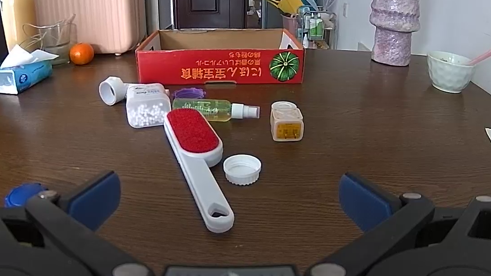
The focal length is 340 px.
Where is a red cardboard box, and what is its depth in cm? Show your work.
Location: (173, 57)
Endpoints: (136, 57), (303, 56)
Size in pixels = sqrt((303 - 136)^2 + (57 - 56)^2) = 167 px
Actual size ≈ 32.4 cm
Depth = focal length * actual size / size in pixels = 340 * 32.4 / 167 = 66.0 cm
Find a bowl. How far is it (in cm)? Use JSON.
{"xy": [449, 71], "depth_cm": 59.5}
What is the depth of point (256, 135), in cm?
46.6
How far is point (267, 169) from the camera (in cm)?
38.9
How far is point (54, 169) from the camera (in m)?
0.38
